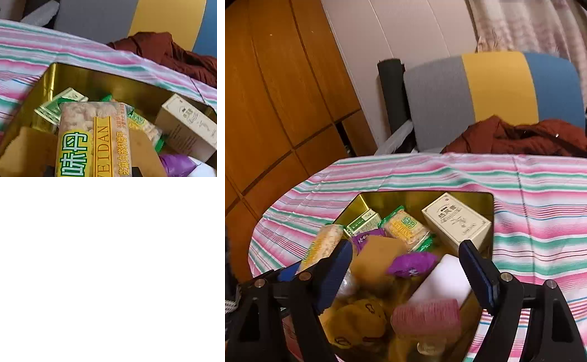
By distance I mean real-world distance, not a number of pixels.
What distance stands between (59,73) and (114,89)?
84 millimetres

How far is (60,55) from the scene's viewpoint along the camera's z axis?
0.39 m

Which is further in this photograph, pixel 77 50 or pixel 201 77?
pixel 201 77

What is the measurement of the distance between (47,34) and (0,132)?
13.22 inches

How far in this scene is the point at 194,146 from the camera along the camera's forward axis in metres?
0.23

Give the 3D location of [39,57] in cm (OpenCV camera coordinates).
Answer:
(-13.5, -6.5, 36.6)

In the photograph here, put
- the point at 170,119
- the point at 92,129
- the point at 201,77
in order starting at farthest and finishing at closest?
the point at 201,77, the point at 170,119, the point at 92,129

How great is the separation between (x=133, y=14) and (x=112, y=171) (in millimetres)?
940

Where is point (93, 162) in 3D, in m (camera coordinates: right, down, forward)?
(-0.008, 0.040, 0.100)

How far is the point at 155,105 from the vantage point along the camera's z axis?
0.30m

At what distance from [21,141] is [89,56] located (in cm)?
28.8

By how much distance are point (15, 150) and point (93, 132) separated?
0.08 m

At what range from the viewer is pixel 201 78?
2.005 ft

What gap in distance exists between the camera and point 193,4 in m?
0.92

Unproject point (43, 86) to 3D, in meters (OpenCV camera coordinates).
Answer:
(-0.085, -0.004, 0.244)

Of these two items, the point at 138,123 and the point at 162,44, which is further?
the point at 162,44

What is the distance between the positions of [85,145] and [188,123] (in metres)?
0.18

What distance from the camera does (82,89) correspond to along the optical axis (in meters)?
0.29

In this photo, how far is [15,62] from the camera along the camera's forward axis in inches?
13.08

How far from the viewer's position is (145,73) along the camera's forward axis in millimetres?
403

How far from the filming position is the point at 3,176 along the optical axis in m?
0.13

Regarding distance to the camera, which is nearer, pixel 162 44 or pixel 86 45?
pixel 86 45

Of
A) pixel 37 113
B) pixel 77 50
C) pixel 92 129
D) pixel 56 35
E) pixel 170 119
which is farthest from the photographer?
pixel 56 35
